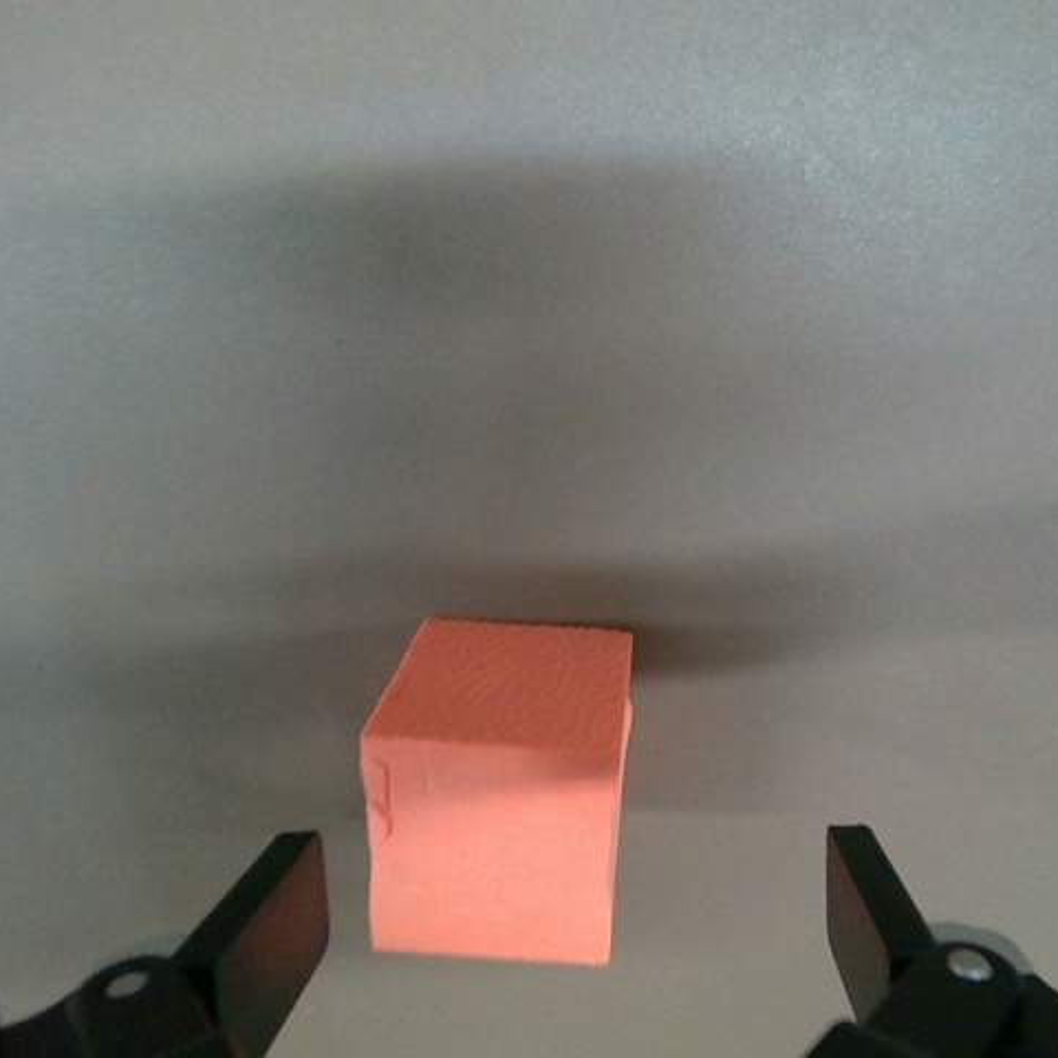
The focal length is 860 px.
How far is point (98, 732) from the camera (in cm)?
26.3
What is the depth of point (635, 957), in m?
0.290
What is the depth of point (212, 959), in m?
0.113
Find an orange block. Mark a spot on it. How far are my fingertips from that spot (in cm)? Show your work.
Where the fingertips would meet: pixel (577, 843), depth ≈ 16.4 cm
Orange block: pixel (492, 743), depth ≈ 20.1 cm
Ahead = object depth − fingertip depth = 20.1 − 16.4 = 3.7 cm
Right of the fingertips ≈ -2.3 cm
Down from the fingertips ≈ -1.0 cm
Total distance = √(ahead² + right² + down²) = √(3.7² + (-2.3)² + (-1.0)²) = 4.5 cm
